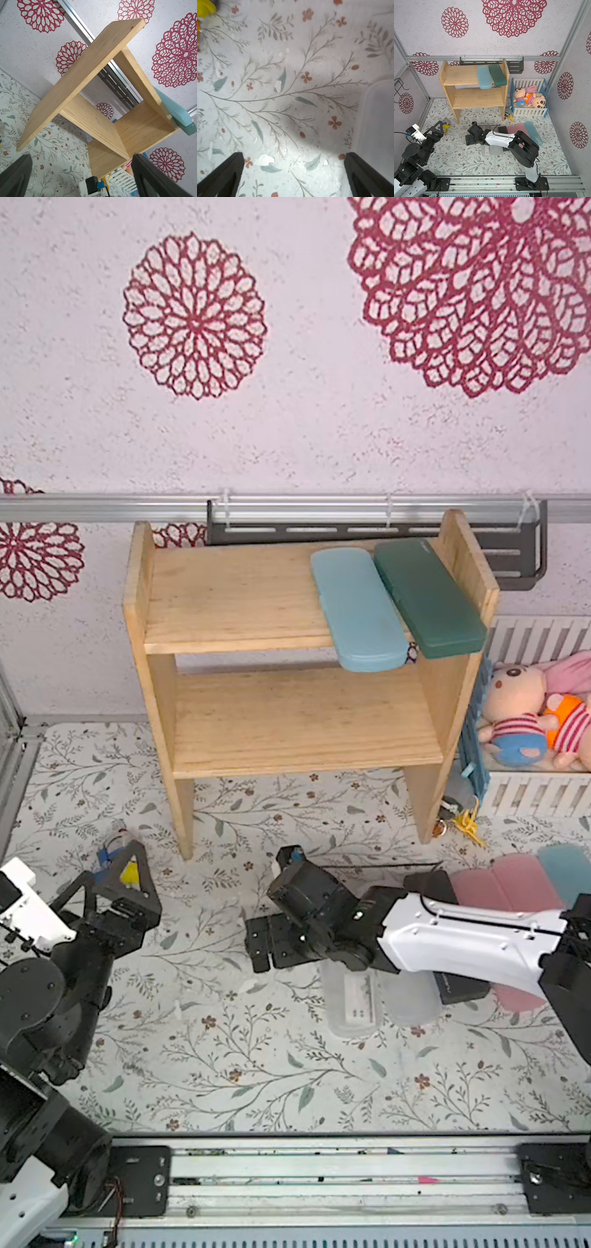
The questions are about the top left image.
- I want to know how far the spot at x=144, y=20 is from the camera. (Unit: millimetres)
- 569 millimetres.
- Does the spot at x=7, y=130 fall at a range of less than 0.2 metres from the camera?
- No.
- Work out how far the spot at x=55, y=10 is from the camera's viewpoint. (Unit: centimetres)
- 47.9 centimetres.
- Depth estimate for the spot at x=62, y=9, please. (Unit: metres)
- 0.483 metres.
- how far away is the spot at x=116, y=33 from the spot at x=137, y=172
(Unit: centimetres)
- 29.8 centimetres.
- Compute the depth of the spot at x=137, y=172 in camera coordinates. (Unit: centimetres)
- 9.1 centimetres.
